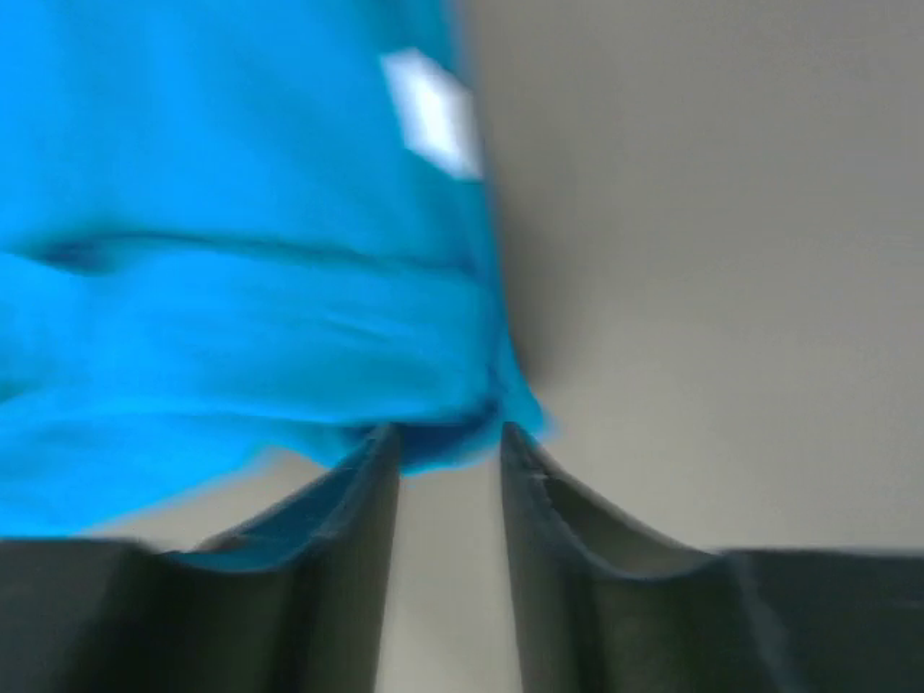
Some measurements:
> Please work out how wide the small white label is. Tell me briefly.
2.2cm
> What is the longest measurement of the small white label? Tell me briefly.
Looks like 3.6cm.
